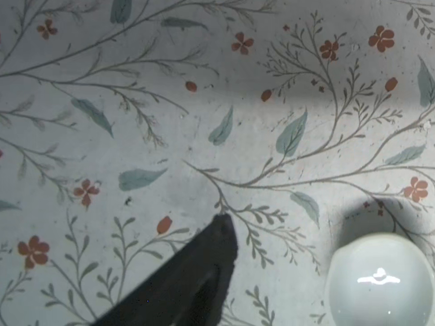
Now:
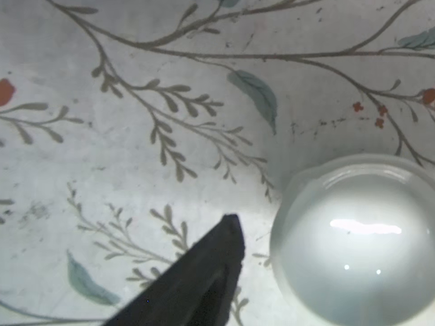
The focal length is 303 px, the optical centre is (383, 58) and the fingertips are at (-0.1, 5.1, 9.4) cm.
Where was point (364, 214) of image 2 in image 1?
[377, 272]
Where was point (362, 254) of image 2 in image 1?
[378, 301]
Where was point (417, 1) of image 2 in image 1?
[392, 137]
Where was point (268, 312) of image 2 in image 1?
out of view
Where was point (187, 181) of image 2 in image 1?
[268, 267]
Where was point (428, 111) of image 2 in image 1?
[408, 201]
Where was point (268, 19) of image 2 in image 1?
[311, 160]
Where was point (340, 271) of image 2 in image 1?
[366, 315]
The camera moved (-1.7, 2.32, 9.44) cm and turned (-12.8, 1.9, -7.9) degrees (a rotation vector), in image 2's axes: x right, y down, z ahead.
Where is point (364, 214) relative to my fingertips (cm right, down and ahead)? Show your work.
Match in image 1: (377, 272)
Lens distortion: small, but non-square pixels can throw off triangulation
Depth ~ 11.0 cm
Right of the camera ~ -0.7 cm
Down from the camera ~ 5.3 cm
From the fingertips = (right, down, depth) - fingertips = (-0.7, 5.3, 11.0) - (-0.1, 5.1, 9.4) = (-0.6, 0.2, 1.6) cm
Between the fingers? maybe
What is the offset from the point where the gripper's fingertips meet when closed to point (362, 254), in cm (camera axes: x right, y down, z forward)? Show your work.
Match in image 1: (378, 301)
Lens distortion: small, but non-square pixels can throw off triangulation
Depth ~ 11.2 cm
Right of the camera ~ -0.8 cm
Down from the camera ~ 6.8 cm
From the fingertips = (right, down, depth) - fingertips = (-0.8, 6.8, 11.2) - (-0.1, 5.1, 9.4) = (-0.7, 1.7, 1.8) cm
Between the fingers? no
